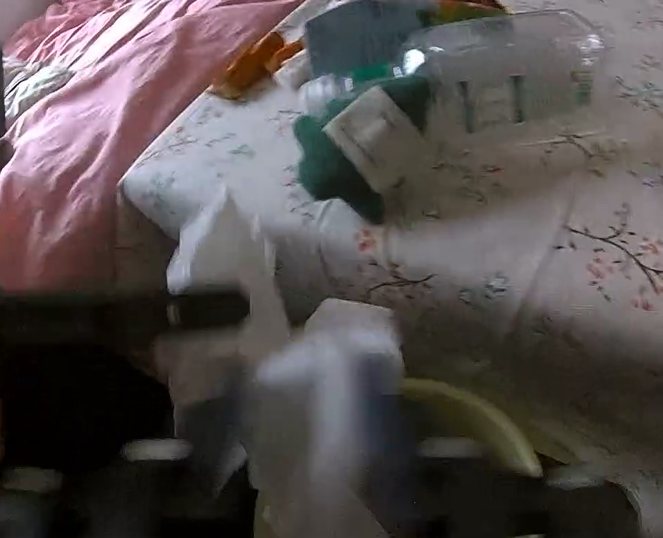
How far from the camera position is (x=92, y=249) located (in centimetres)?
31.5

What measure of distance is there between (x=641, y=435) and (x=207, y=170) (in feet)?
1.01

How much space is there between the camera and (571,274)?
14.8cm

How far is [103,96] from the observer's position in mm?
395

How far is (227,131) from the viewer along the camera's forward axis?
0.30 metres

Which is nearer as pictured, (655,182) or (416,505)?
(416,505)

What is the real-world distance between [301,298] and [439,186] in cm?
10.4

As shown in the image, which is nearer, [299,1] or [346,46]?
[346,46]

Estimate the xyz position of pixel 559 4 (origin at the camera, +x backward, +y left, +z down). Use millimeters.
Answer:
(-299, -216, -243)

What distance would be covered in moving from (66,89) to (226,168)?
1.148ft

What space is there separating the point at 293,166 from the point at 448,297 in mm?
121

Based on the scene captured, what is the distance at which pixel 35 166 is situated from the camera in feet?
1.09

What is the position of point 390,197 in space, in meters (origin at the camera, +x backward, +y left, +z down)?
(-0.202, -0.028, -0.034)

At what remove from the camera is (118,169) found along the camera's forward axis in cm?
32.6

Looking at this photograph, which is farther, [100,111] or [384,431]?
[100,111]

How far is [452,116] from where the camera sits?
190mm

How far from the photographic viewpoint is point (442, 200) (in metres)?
0.19
